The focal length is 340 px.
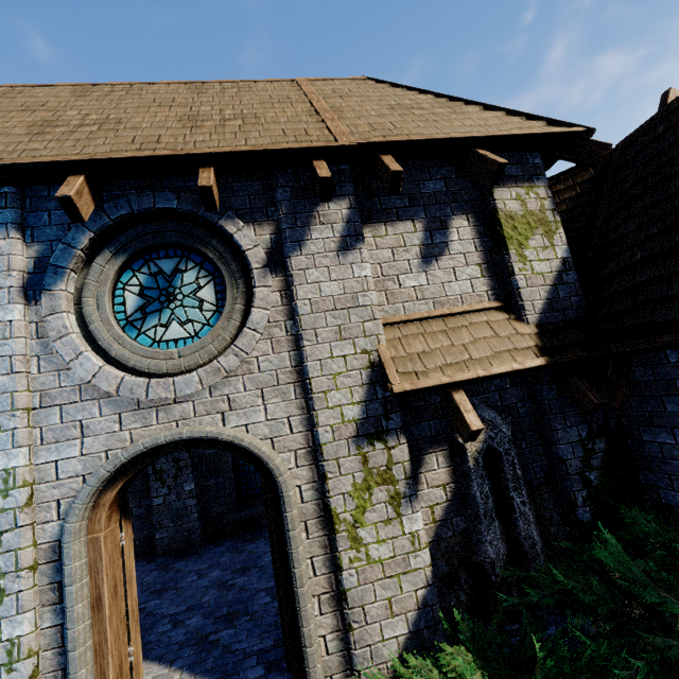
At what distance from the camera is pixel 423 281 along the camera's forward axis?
4547 millimetres

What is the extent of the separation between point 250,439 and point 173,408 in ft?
3.02

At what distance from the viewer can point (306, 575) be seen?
138 inches

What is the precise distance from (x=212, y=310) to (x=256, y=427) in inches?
61.0

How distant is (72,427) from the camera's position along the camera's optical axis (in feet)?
11.7

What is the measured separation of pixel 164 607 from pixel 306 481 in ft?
14.4

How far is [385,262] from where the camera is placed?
452 centimetres

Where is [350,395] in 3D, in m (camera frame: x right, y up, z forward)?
(0.13, -0.64, 3.92)

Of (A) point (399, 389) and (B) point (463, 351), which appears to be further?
(B) point (463, 351)

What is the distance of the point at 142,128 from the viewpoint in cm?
450

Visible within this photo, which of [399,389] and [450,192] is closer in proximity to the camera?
[399,389]

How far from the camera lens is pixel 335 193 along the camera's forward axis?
437 centimetres

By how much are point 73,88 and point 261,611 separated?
904 centimetres

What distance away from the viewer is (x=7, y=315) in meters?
3.56

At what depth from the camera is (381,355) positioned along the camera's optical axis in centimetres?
396

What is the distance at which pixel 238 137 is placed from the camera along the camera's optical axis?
4.32m

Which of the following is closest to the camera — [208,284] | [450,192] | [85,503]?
[85,503]

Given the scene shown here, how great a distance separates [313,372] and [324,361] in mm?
183

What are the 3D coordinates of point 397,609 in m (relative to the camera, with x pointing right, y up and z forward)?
(0.61, -2.84, 3.57)

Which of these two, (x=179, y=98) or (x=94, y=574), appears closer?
(x=94, y=574)

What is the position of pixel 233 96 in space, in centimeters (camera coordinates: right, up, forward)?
(-179, 412, 575)

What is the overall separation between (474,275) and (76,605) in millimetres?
5686

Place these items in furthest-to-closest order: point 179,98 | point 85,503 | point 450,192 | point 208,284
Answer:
point 179,98, point 450,192, point 208,284, point 85,503
